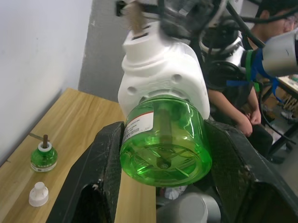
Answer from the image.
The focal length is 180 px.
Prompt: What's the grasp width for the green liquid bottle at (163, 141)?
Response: 3.9cm.

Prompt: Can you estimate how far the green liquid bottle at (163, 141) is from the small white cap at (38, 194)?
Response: 31.9cm.

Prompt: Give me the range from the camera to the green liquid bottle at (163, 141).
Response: 7.6cm.

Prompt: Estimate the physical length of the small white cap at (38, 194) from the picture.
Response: 4.0cm.

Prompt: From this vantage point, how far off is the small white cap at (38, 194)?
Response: 29.8cm.

